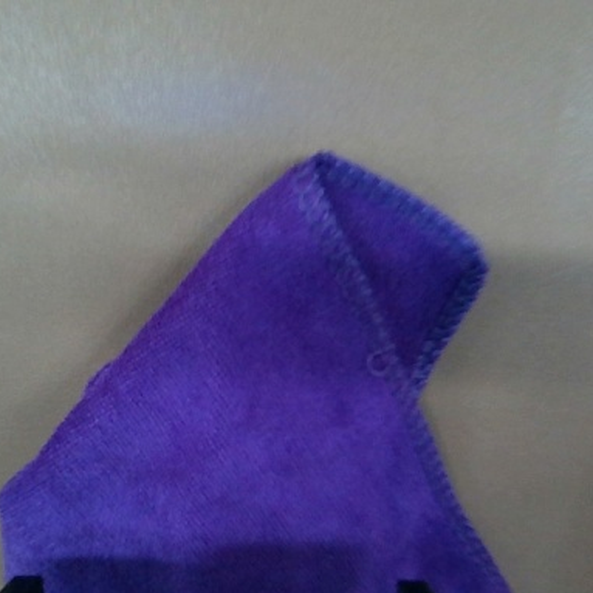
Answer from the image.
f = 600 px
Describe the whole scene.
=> A soft purple cloth is folded over itself on a smooth, tan or beige surface, with one corner sticking out from behind the fold. Its edges have visible overlock stitching, and a small loop of thread stands out near the seam. Small dark shapes, probably the gripper's tips, show at the bottom edge of the photo.
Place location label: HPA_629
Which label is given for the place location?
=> HPA_629
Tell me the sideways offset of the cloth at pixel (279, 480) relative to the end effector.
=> 1.4cm to the right.
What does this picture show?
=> A folded purple cloth with stitched edges lies on a plain, slightly shiny tan surface.
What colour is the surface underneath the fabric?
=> Tan or greyish beige
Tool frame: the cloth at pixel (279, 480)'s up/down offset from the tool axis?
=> 3.2cm up.
